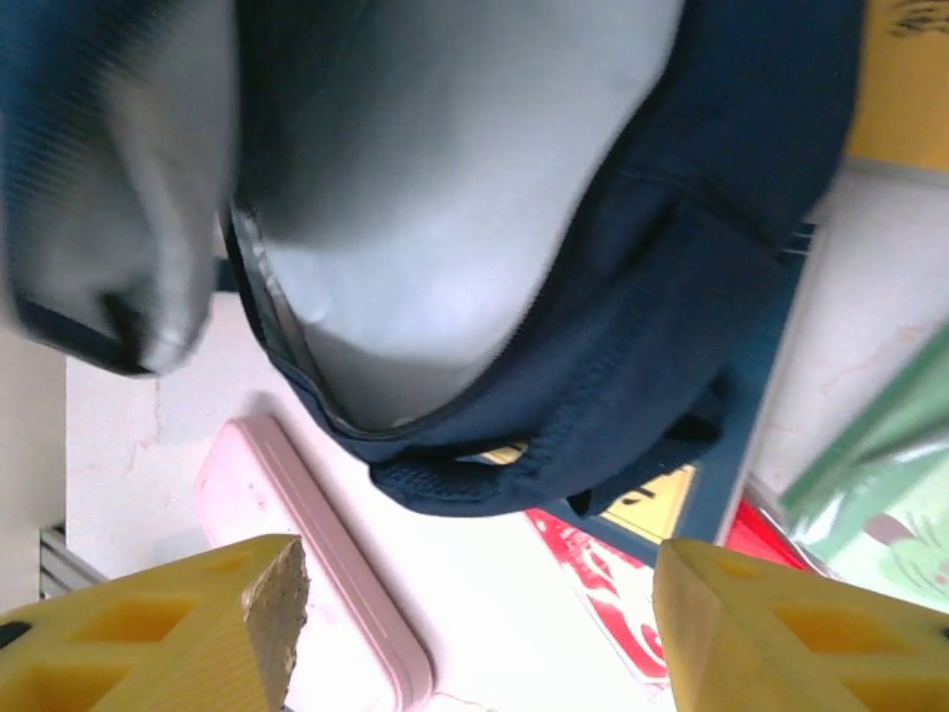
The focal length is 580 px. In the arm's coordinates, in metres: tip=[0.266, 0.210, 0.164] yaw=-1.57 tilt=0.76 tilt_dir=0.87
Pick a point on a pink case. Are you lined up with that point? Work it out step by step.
Pink case: pixel (361, 659)
Going straight down, the gripper lands at: (689, 460)
Gap right in the image ≈ -0.166 m
Gap up in the image ≈ -0.122 m
Image right, in the arm's axes = (cos(yaw), sin(yaw)) = (cos(-1.57), sin(-1.57)) = (0.001, -1.000)
Image up, in the arm's axes = (-sin(yaw), cos(yaw)) = (1.000, 0.001)
Move = gap right × image right + gap up × image up = -0.166 × (0.001, -1.000) + (-0.122) × (1.000, 0.001) = (-0.122, 0.166) m
Goal = tip + move = (0.266, 0.210) + (-0.122, 0.166) = (0.144, 0.376) m
Length of the move = √((-0.122)² + 0.166²) = 0.206 m
Lined up (within 0.02 m)? 0.206 ≥ 0.02, so no
